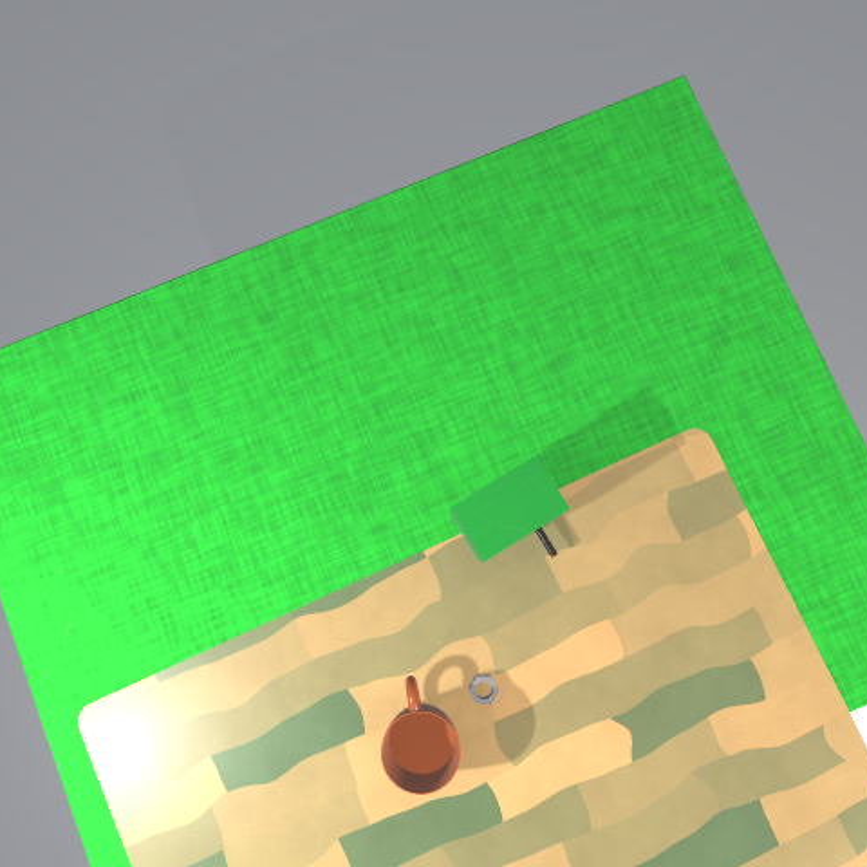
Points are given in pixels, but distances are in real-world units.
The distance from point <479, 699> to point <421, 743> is 71 millimetres.
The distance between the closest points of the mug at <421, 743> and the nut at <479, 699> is 29 millimetres.
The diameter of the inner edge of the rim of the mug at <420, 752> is 71 millimetres.
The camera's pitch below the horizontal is 82 degrees.
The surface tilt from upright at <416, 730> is 90 degrees.
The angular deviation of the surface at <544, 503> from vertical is 90 degrees.
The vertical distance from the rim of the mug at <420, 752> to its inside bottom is 59 millimetres.
